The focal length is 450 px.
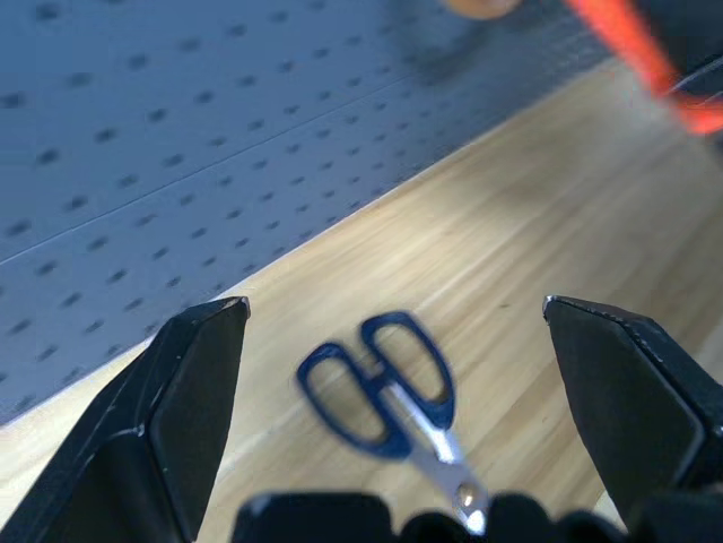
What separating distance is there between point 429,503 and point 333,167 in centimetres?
21.2

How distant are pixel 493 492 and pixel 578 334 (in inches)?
6.43

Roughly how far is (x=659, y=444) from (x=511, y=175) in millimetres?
336

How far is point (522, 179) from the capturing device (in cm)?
37.2

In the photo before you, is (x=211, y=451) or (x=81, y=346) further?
(x=81, y=346)

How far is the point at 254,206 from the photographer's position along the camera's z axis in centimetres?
27.7

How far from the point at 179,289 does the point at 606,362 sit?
0.249 m

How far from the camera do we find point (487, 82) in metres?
0.372

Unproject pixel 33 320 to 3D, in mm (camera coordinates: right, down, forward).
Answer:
(-164, 23, 221)

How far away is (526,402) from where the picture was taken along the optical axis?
252mm

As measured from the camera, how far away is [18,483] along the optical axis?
0.739 ft

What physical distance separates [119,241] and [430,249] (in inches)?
7.84

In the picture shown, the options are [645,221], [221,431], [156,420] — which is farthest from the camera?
[645,221]

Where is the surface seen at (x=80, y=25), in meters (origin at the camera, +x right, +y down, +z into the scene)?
(-0.104, -0.092, 0.163)

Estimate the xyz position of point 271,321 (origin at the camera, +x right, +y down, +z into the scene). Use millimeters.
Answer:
(-57, 30, 286)

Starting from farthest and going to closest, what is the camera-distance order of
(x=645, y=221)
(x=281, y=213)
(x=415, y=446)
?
1. (x=645, y=221)
2. (x=281, y=213)
3. (x=415, y=446)

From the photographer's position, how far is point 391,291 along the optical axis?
301 millimetres

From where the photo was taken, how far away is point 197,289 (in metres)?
0.285

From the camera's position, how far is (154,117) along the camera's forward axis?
0.663 feet

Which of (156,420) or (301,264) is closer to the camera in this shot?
(156,420)

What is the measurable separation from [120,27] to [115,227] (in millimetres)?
93

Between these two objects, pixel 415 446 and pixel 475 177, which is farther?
pixel 475 177

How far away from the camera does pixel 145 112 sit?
0.651 ft
